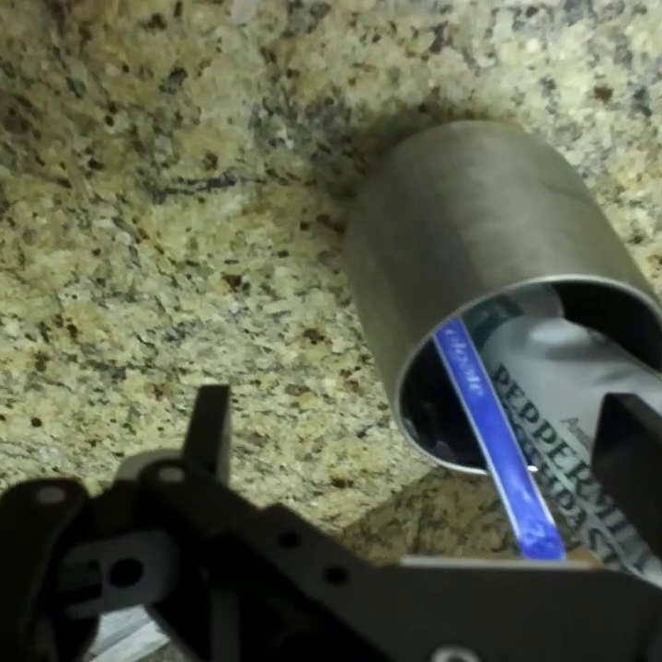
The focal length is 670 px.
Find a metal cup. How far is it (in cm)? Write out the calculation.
Position in the image: (476, 223)
Edge pixels: (370, 346), (606, 219)
Apparent size = √((606 - 370)² + (346 - 219)²) = 268 px
True size ≈ 8.2 cm
Depth = focal length × true size / apparent size = 670 × 8.2 / 268 = 20.5 cm
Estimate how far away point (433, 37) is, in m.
0.233
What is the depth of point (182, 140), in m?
0.251
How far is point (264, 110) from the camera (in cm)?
24.5
